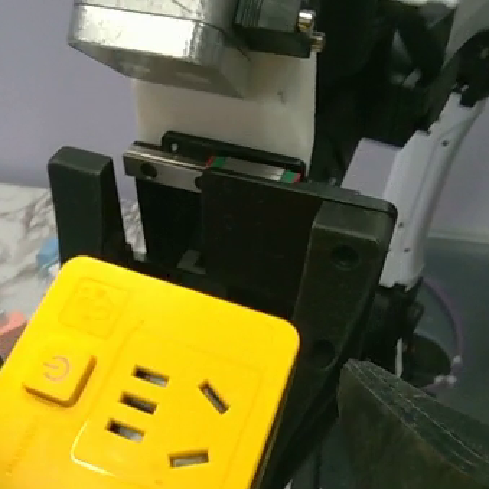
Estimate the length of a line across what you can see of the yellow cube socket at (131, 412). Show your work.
Real size ≈ 5.8 cm
Edge pixels: (7, 359), (259, 467)
Apparent size = √((259 − 7)² + (467 − 359)²) = 274 px
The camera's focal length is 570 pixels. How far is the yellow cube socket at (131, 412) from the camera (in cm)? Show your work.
Distance from the camera = focal length × real size ÷ apparent size = 570 × 5.8 ÷ 274 = 12.1 cm
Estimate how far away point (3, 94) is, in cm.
91.5
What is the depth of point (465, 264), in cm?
83.2
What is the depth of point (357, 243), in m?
0.157
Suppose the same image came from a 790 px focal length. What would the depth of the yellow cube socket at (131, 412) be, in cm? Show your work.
Distance from the camera = focal length × real size ÷ apparent size = 790 × 5.8 ÷ 274 = 16.7 cm
